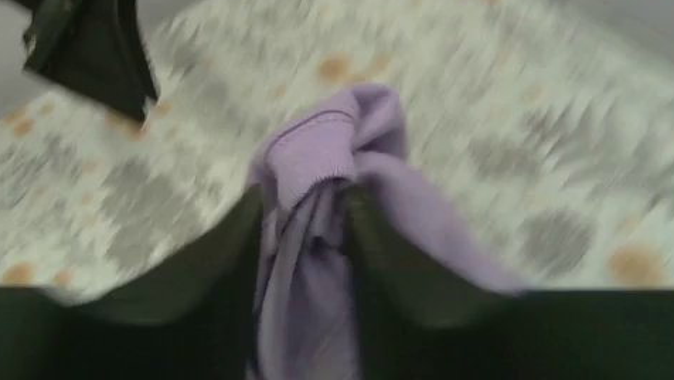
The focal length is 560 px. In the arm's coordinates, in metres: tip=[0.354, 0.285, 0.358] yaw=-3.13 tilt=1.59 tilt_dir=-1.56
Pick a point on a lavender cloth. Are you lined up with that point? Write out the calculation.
Lavender cloth: pixel (303, 373)
Where the gripper would land if it went straight down: (304, 196)
Offset right in the image ≈ -0.007 m
Offset up in the image ≈ -0.035 m
Image right, in the arm's axes = (cos(yaw), sin(yaw)) = (cos(-3.13), sin(-3.13)) = (-1.000, -0.012)
Image up, in the arm's axes = (-sin(yaw), cos(yaw)) = (0.012, -1.000)
Move = offset right × image right + offset up × image up = -0.007 × (-1.000, -0.012) + (-0.035) × (0.012, -1.000) = (0.007, 0.035) m
Target = tip + move = (0.354, 0.285) + (0.007, 0.035) = (0.361, 0.320) m
Length of the move = √(0.007² + 0.035²) = 0.036 m
Lined up (within 0.02 m)? 0.036 ≥ 0.02, so no
